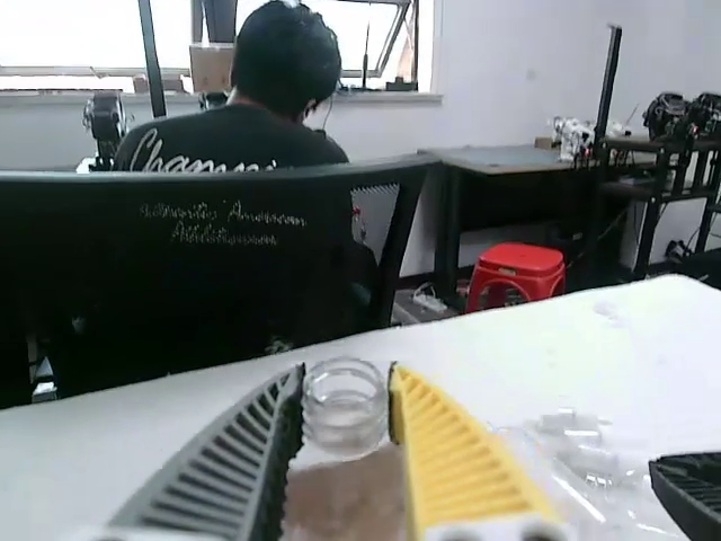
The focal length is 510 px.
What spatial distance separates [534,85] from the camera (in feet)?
8.003

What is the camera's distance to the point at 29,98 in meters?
1.716

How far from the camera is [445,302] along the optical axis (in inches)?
95.64

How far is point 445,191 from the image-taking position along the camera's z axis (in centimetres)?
231.6

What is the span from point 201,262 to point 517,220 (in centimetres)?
210.2

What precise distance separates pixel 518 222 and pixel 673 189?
66.2 cm

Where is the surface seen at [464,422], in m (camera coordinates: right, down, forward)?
(0.021, 0.030, 0.102)

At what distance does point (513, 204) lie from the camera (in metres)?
2.368

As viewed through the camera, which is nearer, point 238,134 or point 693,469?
point 693,469

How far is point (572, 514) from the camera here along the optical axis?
31.5 centimetres

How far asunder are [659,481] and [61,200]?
49.2 cm

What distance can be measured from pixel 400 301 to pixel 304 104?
1.690m

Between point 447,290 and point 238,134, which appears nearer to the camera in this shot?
point 238,134

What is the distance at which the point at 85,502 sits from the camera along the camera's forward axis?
33.9 centimetres

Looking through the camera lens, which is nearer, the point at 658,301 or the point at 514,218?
the point at 658,301

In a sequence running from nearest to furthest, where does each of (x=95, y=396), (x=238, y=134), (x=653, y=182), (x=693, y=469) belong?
(x=693, y=469) < (x=95, y=396) < (x=238, y=134) < (x=653, y=182)

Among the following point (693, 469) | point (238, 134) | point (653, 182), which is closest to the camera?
point (693, 469)

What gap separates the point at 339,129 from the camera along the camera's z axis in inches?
85.38

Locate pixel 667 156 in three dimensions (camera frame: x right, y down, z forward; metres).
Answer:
(1.129, -0.429, 1.879)

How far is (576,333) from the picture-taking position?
1.776 feet

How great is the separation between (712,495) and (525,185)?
232.1cm

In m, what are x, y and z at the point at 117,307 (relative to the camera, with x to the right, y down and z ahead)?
(-0.263, 0.037, 0.553)

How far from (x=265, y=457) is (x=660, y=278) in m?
0.720
